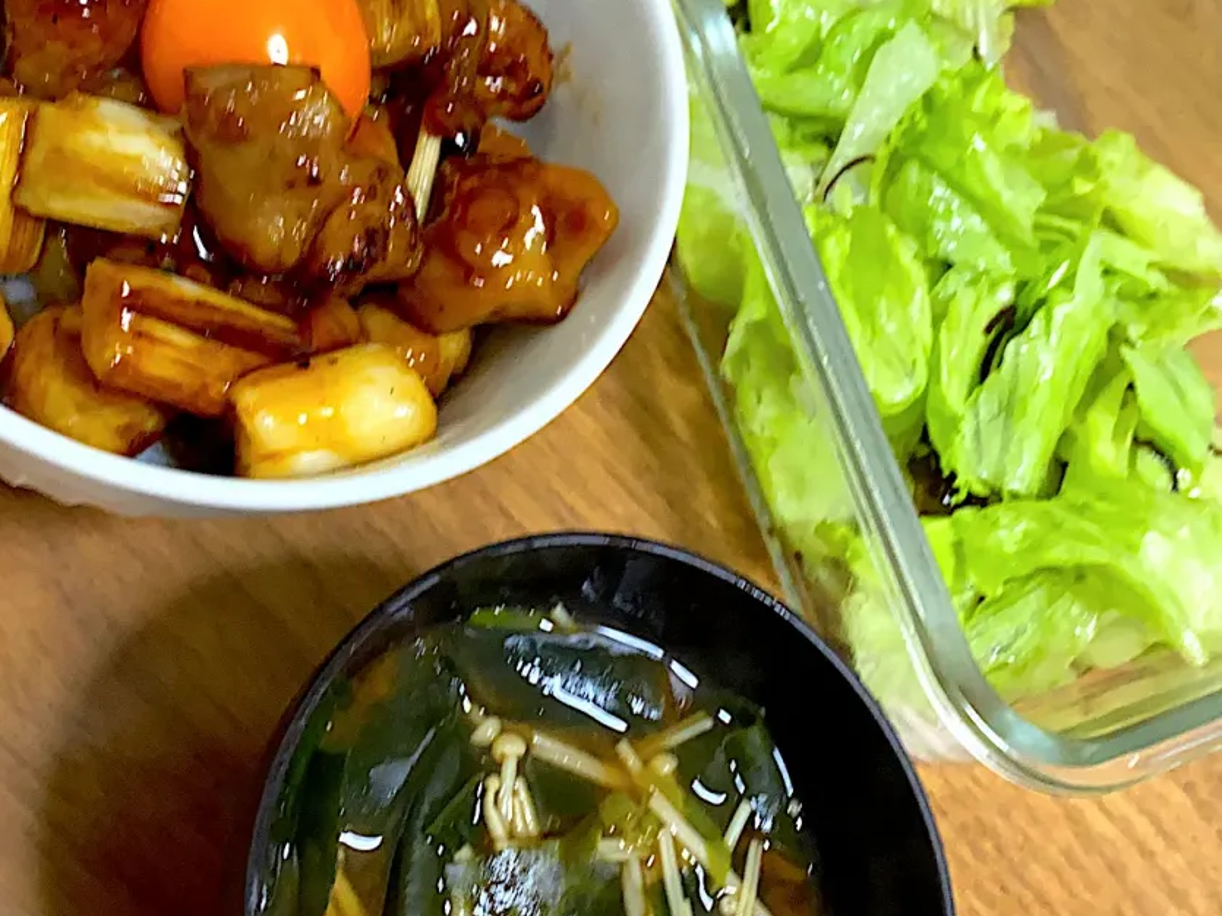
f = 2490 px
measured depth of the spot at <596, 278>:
41.6cm.
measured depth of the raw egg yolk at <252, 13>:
40.7cm.
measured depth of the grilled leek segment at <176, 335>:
39.0cm.
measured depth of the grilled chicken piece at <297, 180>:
39.1cm.
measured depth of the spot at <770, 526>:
47.2cm.
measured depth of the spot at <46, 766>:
41.2cm.
